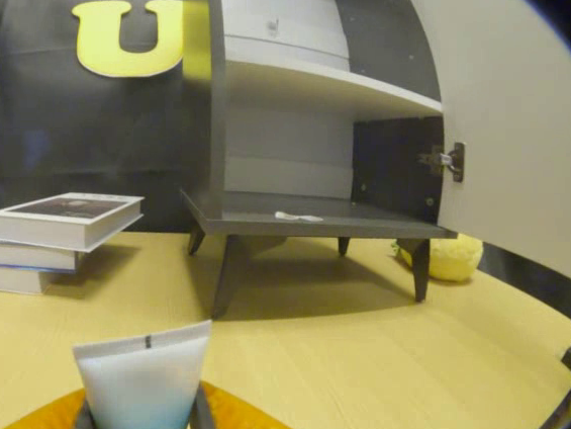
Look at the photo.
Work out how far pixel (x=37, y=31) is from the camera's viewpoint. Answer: 21.3 in.
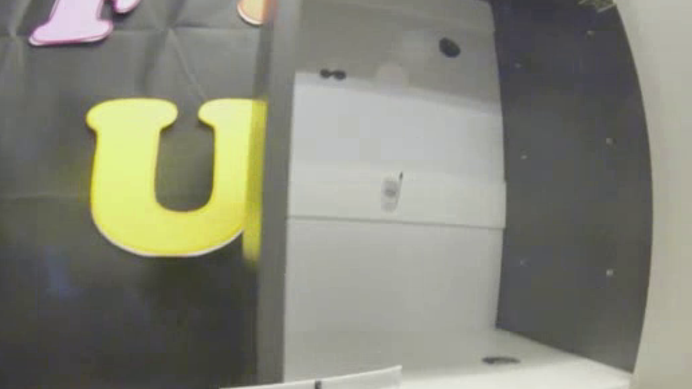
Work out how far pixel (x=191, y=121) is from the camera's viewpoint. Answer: 28.6 in.
